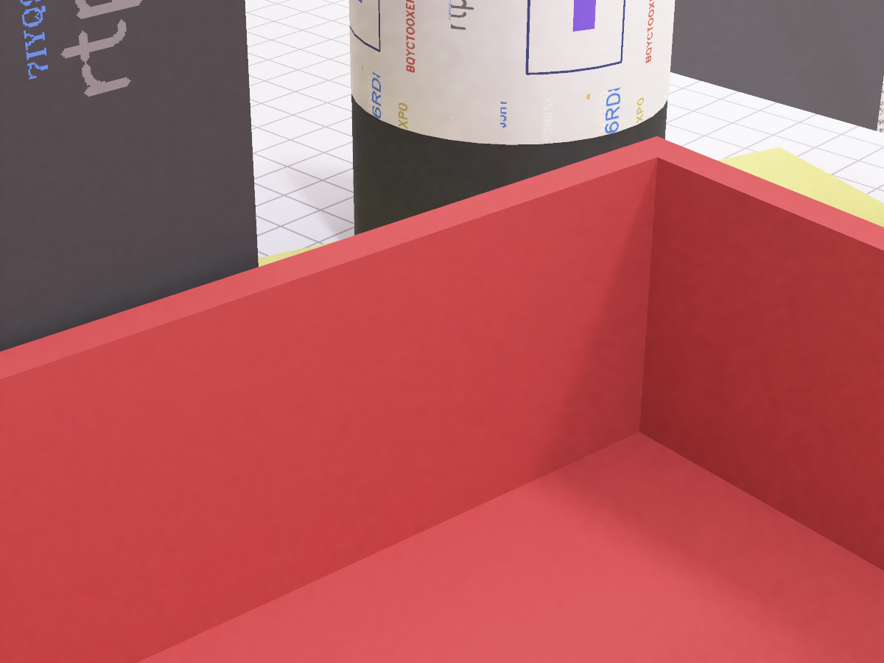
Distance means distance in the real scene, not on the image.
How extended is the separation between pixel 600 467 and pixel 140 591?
0.099 meters

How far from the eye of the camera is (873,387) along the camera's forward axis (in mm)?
297

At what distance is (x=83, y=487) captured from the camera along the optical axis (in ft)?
0.866

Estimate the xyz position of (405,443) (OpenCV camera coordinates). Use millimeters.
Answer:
(-6, 20, 306)

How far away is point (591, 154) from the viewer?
0.391m

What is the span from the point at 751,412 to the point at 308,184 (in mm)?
186

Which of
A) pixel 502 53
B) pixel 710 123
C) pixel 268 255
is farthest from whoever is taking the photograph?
pixel 710 123

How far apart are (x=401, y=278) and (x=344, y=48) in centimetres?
29.5

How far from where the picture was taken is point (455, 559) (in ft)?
1.017

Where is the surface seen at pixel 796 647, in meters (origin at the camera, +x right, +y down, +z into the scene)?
(0.059, 0.052, 0.288)

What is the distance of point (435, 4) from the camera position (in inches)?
14.76

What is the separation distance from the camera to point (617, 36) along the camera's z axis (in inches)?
15.01

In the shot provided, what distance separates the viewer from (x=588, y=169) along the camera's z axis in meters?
0.316

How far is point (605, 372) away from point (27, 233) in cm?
12.4

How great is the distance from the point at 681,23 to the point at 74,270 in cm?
330.5

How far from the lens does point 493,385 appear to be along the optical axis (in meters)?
0.315

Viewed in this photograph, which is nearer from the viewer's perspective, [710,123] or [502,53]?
[502,53]

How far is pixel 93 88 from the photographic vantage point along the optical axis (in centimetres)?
25.4

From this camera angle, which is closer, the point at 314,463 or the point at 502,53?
the point at 314,463

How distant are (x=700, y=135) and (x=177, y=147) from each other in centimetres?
26.6

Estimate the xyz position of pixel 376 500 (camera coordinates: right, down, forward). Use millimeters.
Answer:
(-11, 30, 307)

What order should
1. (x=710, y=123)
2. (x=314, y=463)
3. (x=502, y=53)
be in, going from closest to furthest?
(x=314, y=463), (x=502, y=53), (x=710, y=123)
